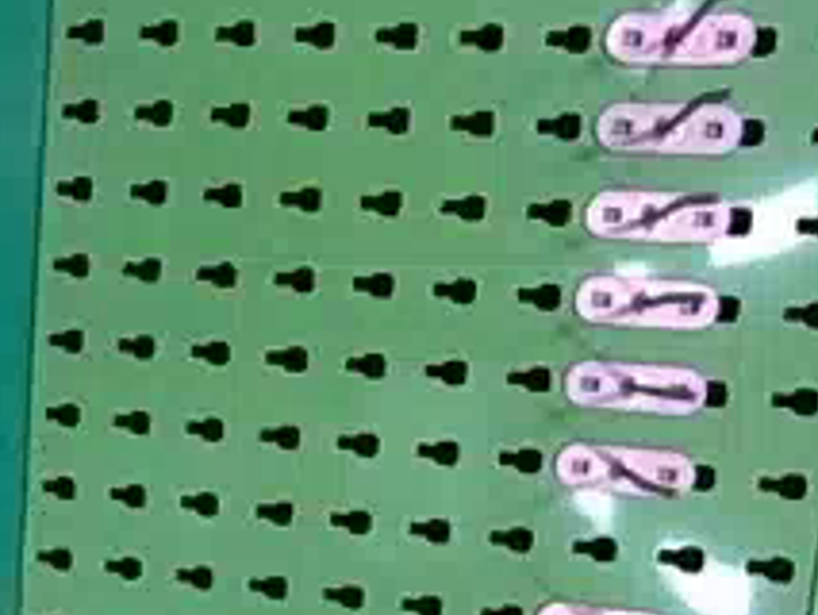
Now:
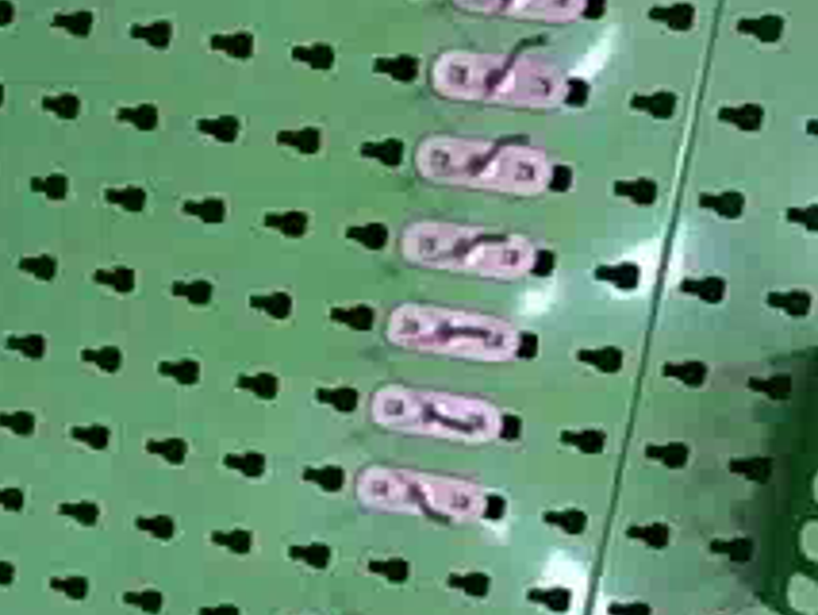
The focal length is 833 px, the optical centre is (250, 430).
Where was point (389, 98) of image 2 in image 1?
[565, 71]
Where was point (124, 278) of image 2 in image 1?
[304, 278]
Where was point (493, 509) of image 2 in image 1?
[703, 480]
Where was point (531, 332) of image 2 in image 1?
[732, 294]
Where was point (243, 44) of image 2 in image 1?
[409, 35]
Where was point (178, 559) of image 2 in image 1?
[376, 553]
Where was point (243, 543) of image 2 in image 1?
[442, 533]
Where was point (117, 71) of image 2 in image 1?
[283, 75]
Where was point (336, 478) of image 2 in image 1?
[533, 461]
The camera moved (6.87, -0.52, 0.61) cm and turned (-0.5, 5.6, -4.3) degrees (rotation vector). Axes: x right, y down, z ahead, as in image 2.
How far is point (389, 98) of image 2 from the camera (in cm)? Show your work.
Match in image 1: (565, 71)
Lens distortion: small
With the camera's turn undone = (565, 71) rotated by (0.5, -5.6, 4.3) degrees = (501, 95)
Shift in x = 501 - 389 = 112 px
Pixels from centre = 501 - 250 = 251 px
Depth = (focal length × move right - pixels from centre × move ahead) / shift = (833 × 6.87 - 251 × 0.61) / 112 = (5722.71 - 153.11) / 112 = 5569.6 / 112 = 49.7 cm
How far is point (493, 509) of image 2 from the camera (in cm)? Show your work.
Match in image 1: (703, 480)
Lens distortion: small
With the camera's turn undone = (703, 480) rotated by (0.5, -5.6, 4.3) degrees = (598, 500)
Shift in x = 598 - 493 = 105 px
Pixels from centre = 598 - 250 = 348 px
Depth = (focal length × move right - pixels from centre × move ahead) / shift = (833 × 6.87 - 348 × 0.61) / 105 = (5722.71 - 212.28) / 105 = 5510.43 / 105 = 52.5 cm
